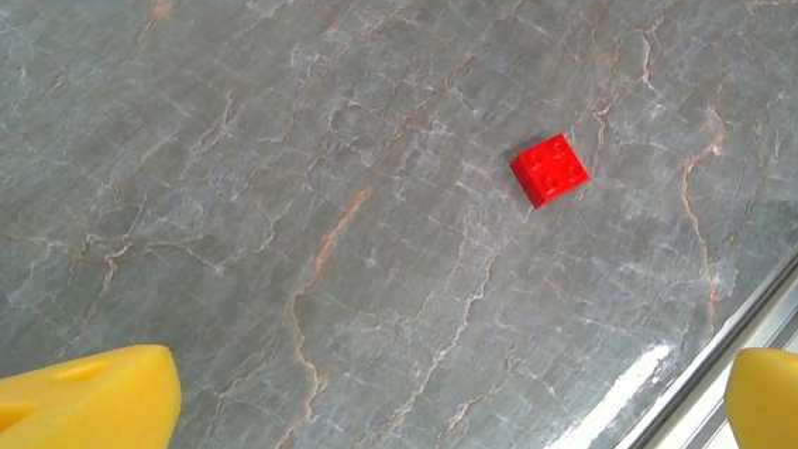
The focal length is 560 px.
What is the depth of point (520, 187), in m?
0.33
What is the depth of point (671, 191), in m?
0.35
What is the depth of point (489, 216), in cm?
32.1
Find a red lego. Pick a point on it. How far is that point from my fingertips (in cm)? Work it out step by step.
Where the fingertips would meet: at (451, 373), depth ≈ 9.4 cm
Red lego: at (550, 170), depth ≈ 31.7 cm
Forward = object depth − fingertip depth = 31.7 − 9.4 = 22.3 cm
Right of the fingertips ≈ 5.9 cm
Down from the fingertips ≈ -3.3 cm
Straight-line distance = √(forward² + right² + down²) = √(22.3² + 5.9² + (-3.3)²) = 23.3 cm
